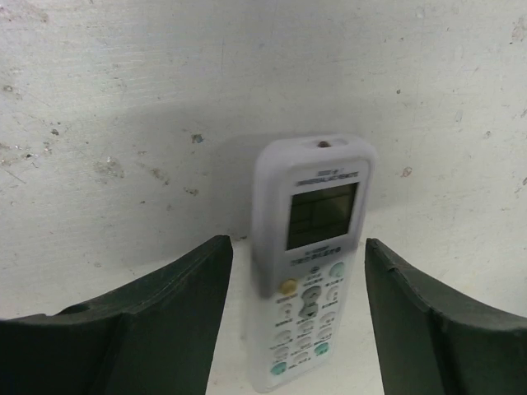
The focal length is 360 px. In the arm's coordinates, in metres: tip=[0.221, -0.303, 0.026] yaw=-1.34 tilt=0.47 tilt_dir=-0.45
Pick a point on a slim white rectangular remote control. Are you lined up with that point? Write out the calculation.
Slim white rectangular remote control: at (308, 271)
Going straight down, the gripper lands at: (297, 242)
Offset right in the picture ≈ 0.003 m
Offset up in the picture ≈ -0.013 m
Picture right, in the arm's axes = (cos(yaw), sin(yaw)) = (cos(-1.34), sin(-1.34)) = (0.229, -0.973)
Picture up, in the arm's axes = (-sin(yaw), cos(yaw)) = (0.973, 0.229)
Move = offset right · picture right + offset up · picture up = 0.003 · (0.229, -0.973) + (-0.013) · (0.973, 0.229) = (-0.012, -0.006) m
Goal = tip + move = (0.221, -0.303) + (-0.012, -0.006) = (0.209, -0.309) m
Length of the move = √((-0.012)² + (-0.006)²) = 0.013 m
Lined up (within 0.02 m)? 0.013 < 0.02, so yes
